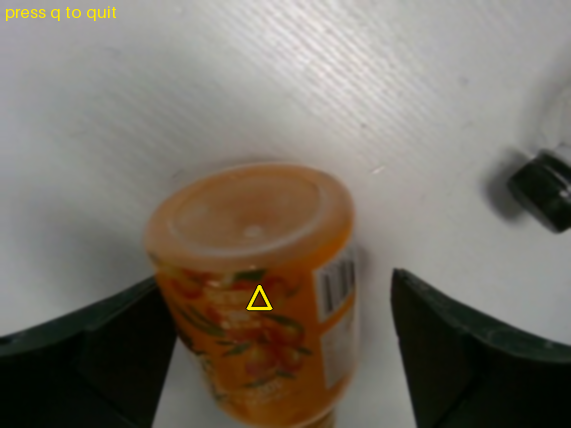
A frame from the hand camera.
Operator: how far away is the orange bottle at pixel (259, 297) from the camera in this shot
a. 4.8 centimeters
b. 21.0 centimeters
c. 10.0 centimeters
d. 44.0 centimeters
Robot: c
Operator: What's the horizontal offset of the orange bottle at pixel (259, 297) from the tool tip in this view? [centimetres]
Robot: 0.5 centimeters to the left.
